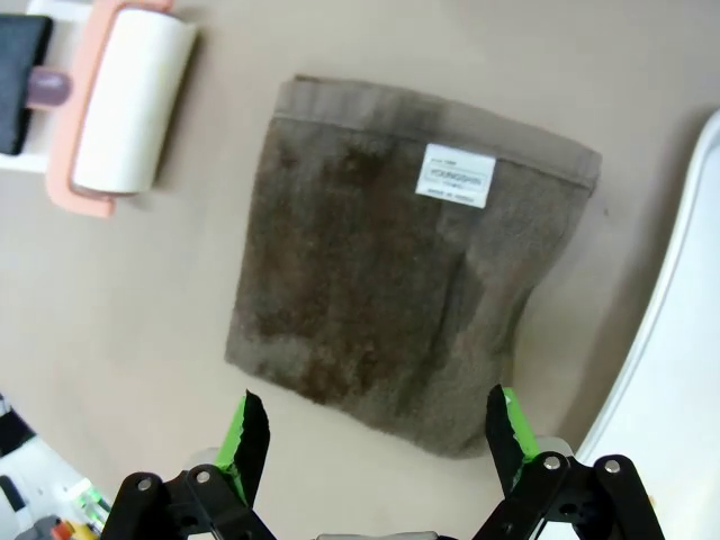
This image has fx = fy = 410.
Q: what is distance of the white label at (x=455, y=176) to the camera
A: 17.4 cm
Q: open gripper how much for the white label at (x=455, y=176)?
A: 3.2 cm
